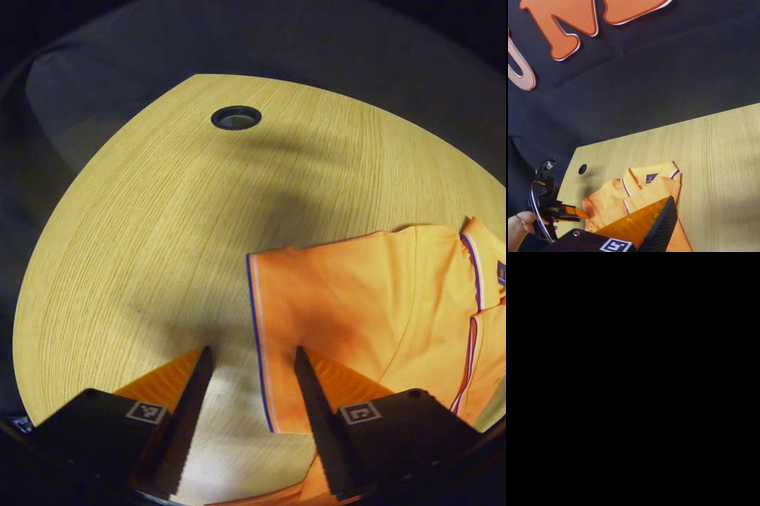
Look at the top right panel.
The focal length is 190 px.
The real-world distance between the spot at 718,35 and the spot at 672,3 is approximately 0.121 m.
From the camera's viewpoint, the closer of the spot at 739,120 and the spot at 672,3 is the spot at 672,3.
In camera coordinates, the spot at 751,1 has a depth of 0.217 m.
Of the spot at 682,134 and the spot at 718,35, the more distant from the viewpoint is the spot at 682,134.
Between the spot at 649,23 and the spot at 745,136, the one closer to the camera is the spot at 649,23.
